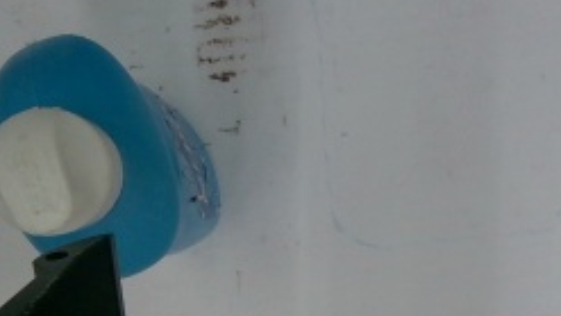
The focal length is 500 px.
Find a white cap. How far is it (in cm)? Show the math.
Location: (51, 158)
Edge pixels: (52, 110), (52, 235)
Size in the image = 235 - 110 = 125 px
True size ~ 3.2 cm
Distance = focal length * true size / size in the image = 500 * 3.2 / 125 = 12.8 cm
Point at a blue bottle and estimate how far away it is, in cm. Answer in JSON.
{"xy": [96, 167], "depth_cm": 12.9}
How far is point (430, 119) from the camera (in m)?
0.324
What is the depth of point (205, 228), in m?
0.261
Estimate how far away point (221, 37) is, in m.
0.311
